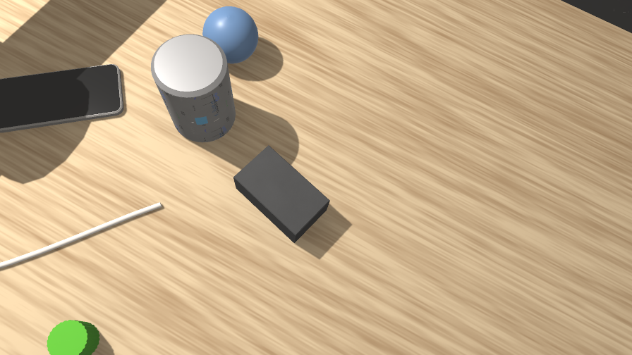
(1) Out of the ball located at 232,32 and the can located at 195,86, which one is the farther away?
Solution: the ball
(2) Out of the cap located at 73,338 and pixel 199,24, which one is the farther away?
Solution: pixel 199,24
(3) Out of pixel 527,57 and the box located at 281,193, which one is the farther away?
Solution: pixel 527,57
(4) Checking: how far is pixel 262,141 from my camera right now? No need to be exact.
Solution: 0.54 metres
(5) I want to know how far pixel 248,41 is from the camera. No need to be exact.
Solution: 0.53 metres
(6) In this picture, how far from the camera is pixel 109,114? No need to be exact.
Solution: 0.53 metres
